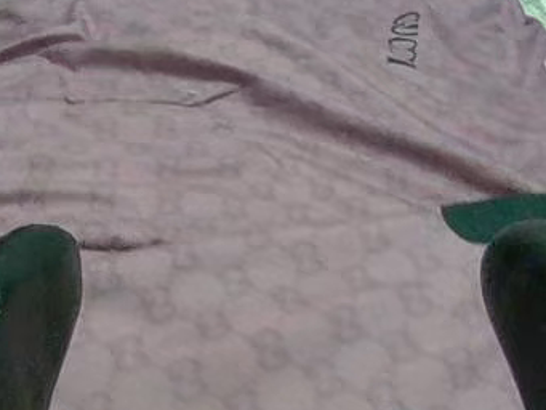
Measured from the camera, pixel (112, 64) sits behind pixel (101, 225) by 4 inches.
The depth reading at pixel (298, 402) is 10 inches.
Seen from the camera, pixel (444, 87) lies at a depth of 19 inches.
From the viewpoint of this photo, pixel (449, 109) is 18 inches away.
